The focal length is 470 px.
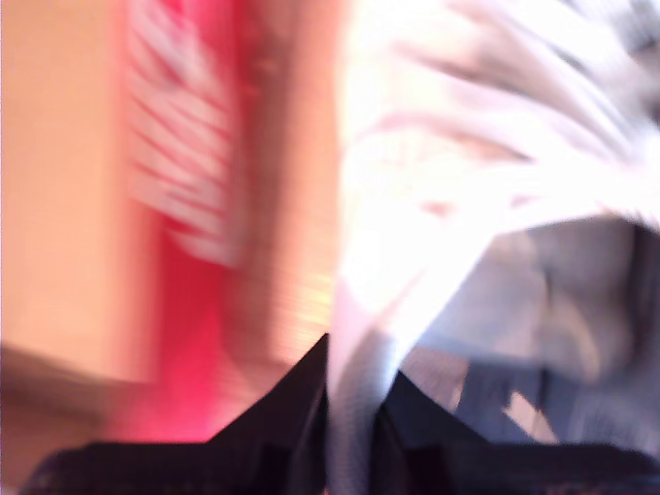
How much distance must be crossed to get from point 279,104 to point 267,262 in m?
0.07

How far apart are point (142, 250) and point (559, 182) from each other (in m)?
0.19

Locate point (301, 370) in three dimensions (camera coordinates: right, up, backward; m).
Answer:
(-0.008, -0.028, -0.105)

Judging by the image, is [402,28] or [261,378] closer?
[402,28]

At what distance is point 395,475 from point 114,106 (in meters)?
0.22

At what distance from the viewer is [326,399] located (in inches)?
4.02

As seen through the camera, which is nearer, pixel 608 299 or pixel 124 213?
pixel 608 299

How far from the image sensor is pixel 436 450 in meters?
0.06

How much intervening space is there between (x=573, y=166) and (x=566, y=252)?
32 millimetres

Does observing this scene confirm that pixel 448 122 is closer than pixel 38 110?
Yes

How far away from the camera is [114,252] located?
0.792 feet

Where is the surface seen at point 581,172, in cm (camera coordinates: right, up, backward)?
(9.0, 2.7, -17.3)

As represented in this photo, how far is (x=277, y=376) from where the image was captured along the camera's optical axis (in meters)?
0.22

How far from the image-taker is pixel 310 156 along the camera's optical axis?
0.21 metres

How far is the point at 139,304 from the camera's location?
0.24m

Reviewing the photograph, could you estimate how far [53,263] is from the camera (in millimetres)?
254

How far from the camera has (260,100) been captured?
0.698ft
